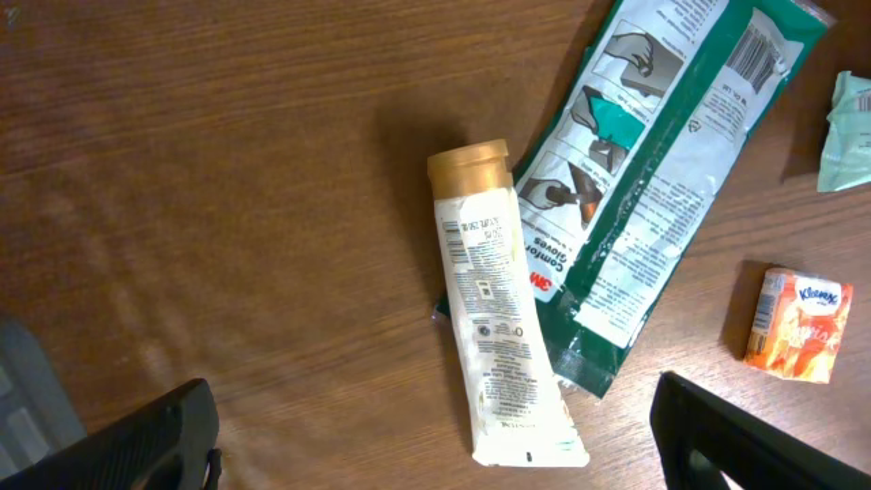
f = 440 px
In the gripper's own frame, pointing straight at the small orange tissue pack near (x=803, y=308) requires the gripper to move down.
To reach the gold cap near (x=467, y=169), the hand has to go right.
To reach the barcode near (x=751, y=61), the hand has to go right.
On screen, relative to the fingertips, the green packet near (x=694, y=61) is higher.
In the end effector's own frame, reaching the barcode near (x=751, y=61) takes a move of 21 centimeters right, 5 centimeters up and 25 centimeters forward.
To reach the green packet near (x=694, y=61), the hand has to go right.
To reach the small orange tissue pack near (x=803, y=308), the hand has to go right.
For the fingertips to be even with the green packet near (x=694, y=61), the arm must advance 24 centimeters.
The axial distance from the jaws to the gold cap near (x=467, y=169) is 16 centimeters.
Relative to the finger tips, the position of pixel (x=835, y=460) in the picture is lower.
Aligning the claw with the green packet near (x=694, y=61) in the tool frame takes 17 centimeters right and 5 centimeters up.
